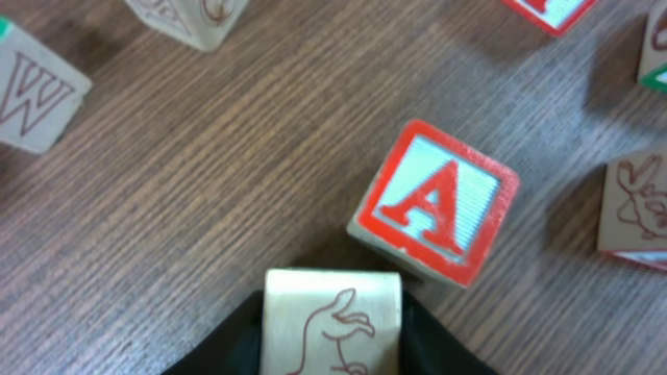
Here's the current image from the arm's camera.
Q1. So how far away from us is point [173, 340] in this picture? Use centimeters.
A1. about 9.8 cm

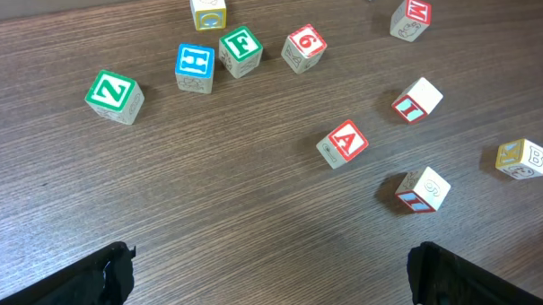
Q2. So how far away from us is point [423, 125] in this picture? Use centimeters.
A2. about 30.9 cm

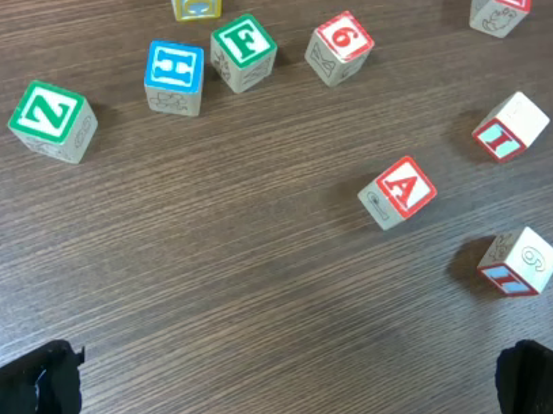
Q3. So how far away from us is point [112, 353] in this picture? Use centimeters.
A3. about 23.5 cm

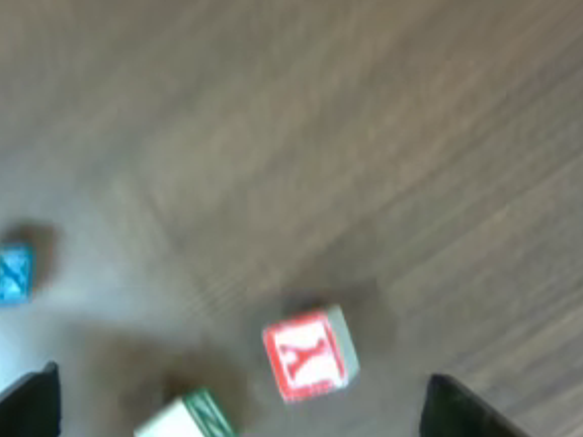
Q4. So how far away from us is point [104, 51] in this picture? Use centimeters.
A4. about 34.1 cm

